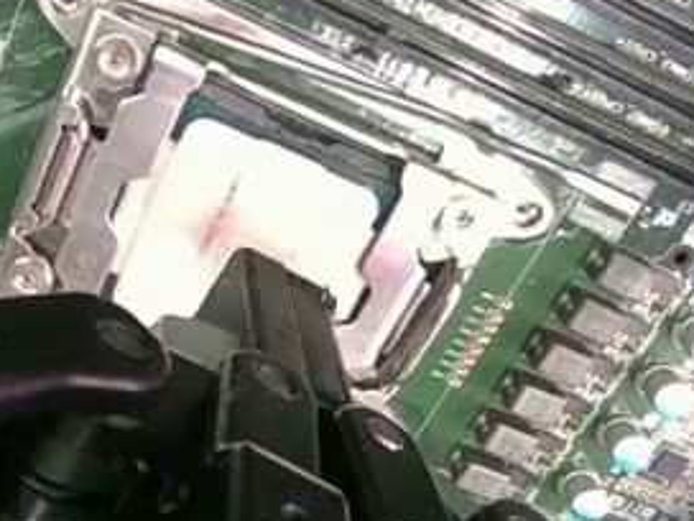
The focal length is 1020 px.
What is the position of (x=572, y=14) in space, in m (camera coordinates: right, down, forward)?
(0.038, -0.042, 0.187)

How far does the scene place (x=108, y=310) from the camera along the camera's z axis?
0.384 feet

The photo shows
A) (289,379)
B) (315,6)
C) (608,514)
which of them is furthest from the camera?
(608,514)

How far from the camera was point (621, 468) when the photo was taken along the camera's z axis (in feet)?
0.714

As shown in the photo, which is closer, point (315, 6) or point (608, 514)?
point (315, 6)

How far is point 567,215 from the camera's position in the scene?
0.667ft

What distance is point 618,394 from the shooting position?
221 millimetres

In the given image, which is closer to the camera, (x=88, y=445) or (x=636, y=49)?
(x=88, y=445)

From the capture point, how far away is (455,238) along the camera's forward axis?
0.199 metres

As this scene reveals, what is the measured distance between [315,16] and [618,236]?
0.073 metres

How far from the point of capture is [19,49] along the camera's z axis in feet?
0.594

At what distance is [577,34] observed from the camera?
188mm

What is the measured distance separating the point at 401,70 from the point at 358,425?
7.9 centimetres

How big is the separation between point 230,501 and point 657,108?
0.131 metres

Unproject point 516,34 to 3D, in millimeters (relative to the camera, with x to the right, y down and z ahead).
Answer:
(29, -39, 187)

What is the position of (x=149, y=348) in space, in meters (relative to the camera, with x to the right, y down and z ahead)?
(-0.023, 0.010, 0.118)

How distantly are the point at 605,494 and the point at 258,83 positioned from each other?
0.119m

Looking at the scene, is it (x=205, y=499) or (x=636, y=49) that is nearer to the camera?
(x=205, y=499)

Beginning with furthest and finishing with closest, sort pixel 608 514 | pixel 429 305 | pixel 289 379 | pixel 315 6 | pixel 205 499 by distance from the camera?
pixel 608 514, pixel 429 305, pixel 315 6, pixel 289 379, pixel 205 499

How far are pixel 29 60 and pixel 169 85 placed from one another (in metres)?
0.027

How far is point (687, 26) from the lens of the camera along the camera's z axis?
0.189 meters

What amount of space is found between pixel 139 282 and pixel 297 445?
0.086 metres

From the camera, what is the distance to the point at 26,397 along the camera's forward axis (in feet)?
0.314
